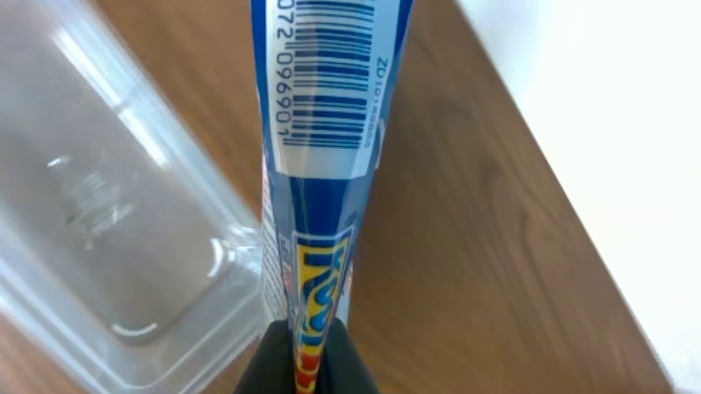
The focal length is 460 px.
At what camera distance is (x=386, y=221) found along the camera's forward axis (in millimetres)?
454

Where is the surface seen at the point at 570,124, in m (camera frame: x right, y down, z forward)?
(0.228, -0.076, 0.504)

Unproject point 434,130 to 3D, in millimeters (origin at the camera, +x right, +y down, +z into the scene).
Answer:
(84, -68, 480)

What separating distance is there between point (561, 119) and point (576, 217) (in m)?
0.145

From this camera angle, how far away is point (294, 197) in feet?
0.210

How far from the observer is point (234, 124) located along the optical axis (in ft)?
1.240

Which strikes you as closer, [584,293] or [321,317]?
[321,317]

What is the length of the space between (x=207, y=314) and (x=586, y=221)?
0.461m

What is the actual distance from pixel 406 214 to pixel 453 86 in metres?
0.145

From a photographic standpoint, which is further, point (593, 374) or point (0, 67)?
point (593, 374)

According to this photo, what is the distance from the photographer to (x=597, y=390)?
2.017ft

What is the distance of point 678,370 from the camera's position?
0.665m

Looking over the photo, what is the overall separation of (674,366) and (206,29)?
72.0 cm

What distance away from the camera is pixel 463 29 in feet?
1.625

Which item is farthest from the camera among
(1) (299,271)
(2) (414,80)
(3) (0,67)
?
(2) (414,80)

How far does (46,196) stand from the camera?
310 mm

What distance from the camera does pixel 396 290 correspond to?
46.1cm

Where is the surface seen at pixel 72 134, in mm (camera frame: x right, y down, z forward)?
(-203, -45, 317)

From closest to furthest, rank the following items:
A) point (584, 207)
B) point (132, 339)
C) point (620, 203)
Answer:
point (132, 339) → point (620, 203) → point (584, 207)

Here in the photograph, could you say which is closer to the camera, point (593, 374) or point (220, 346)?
point (220, 346)

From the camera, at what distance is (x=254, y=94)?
15.21 inches

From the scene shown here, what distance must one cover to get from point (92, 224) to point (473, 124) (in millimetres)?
380

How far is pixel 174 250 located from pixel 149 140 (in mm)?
88
